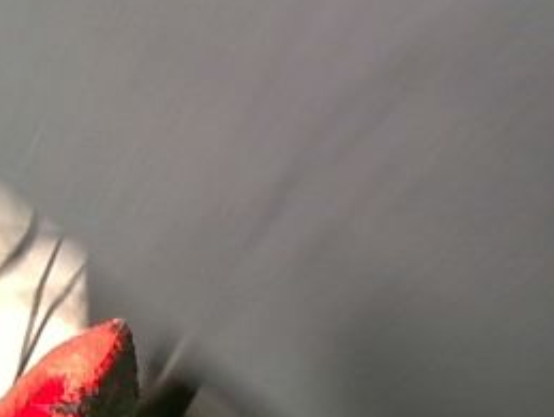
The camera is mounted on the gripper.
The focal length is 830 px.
Determine whether pixel (296, 48) is located at a distance greater than 0.3 meters from the camera. Format: JSON
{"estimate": false}
Which has the larger depth value, pixel (43, 371) or pixel (356, 415)? Format: JSON
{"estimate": "pixel (356, 415)"}
Distance from camera to pixel (125, 114): does it exceed 0.3 meters? Format: JSON
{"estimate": false}
Can you estimate how far pixel (356, 415) is from pixel (510, 319)? Answer in meters. Format: JSON
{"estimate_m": 0.039}
Give an estimate of the distance between pixel (125, 114) and pixel (296, 48). Answer in meters. Format: JSON
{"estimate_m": 0.041}
